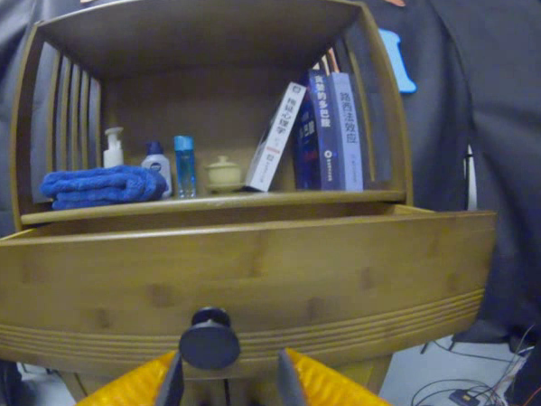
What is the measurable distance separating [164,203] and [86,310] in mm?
193

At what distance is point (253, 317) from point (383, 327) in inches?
4.32

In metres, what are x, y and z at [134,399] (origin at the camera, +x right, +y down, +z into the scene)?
(-0.048, 0.081, 0.076)

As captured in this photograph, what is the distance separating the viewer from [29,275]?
0.154 m

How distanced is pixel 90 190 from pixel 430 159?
932mm

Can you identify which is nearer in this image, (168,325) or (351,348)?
(168,325)

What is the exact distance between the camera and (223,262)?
17.8cm

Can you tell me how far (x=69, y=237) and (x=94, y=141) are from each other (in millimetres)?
549

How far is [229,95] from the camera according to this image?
70.1cm

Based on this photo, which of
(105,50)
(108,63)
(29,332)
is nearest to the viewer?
(29,332)

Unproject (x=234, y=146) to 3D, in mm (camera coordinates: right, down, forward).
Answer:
(-84, -161, 707)

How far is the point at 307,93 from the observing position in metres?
0.550

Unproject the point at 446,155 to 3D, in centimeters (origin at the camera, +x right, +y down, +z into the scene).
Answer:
(61.3, -20.7, 88.6)

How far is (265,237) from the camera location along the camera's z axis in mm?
180

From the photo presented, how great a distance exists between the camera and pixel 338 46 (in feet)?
1.690

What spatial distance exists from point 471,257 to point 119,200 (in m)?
0.430

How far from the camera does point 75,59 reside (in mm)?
449

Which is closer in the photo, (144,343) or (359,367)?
(144,343)

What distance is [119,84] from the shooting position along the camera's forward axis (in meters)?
0.646

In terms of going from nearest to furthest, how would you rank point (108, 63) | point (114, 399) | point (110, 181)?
point (114, 399) < point (110, 181) < point (108, 63)

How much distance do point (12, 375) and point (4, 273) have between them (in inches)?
33.69

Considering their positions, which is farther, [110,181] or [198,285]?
[110,181]

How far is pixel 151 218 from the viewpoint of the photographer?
344mm
